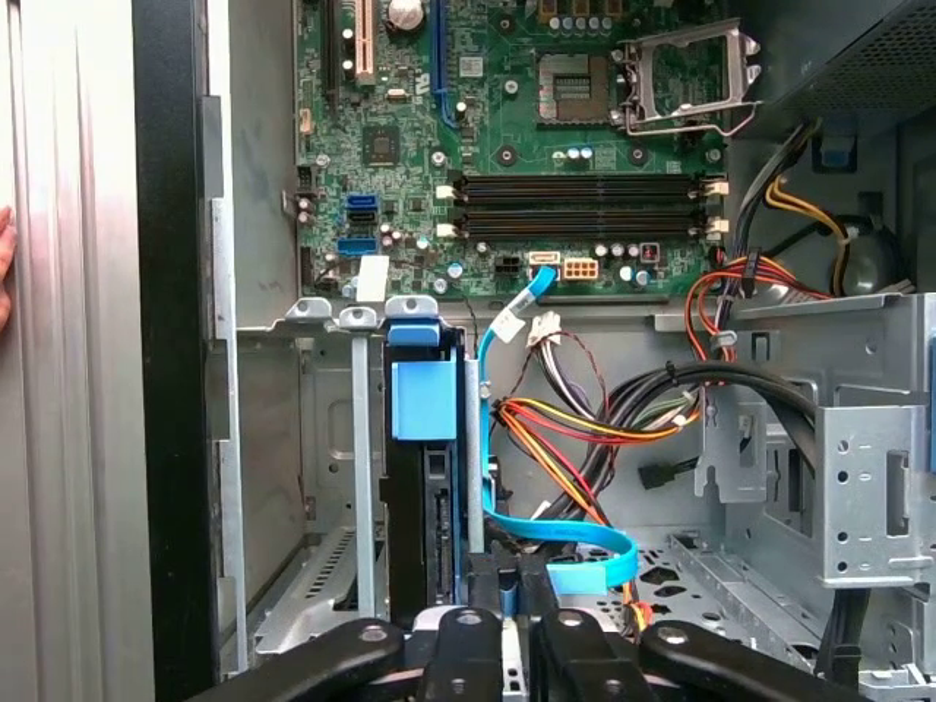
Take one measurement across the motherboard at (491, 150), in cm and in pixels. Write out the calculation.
Actual span ≈ 24.3 cm
Endpoints: (297, 150), (723, 150)
Apparent span = 723 - 297 = 426 px
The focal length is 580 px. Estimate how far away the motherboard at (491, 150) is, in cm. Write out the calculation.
Distance from the camera = focal length * actual span / apparent span = 580 * 24.3 / 426 = 33.1 cm
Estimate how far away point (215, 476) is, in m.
0.180
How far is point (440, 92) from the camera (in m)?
0.317
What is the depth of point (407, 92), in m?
0.327
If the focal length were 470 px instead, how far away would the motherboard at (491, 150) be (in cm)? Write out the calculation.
Distance from the camera = focal length * actual span / apparent span = 470 * 24.3 / 426 = 26.8 cm
